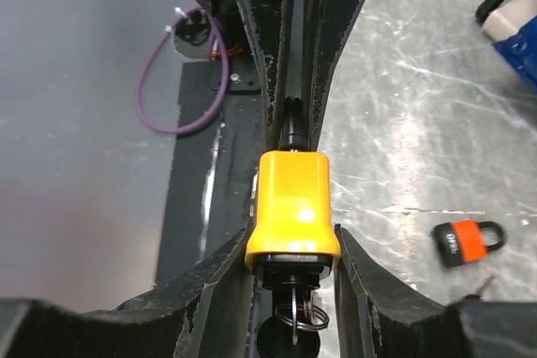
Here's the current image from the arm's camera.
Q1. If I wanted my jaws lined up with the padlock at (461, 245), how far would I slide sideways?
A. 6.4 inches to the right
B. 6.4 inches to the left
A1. A. 6.4 inches to the right

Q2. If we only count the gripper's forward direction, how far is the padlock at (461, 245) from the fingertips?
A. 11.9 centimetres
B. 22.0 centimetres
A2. A. 11.9 centimetres

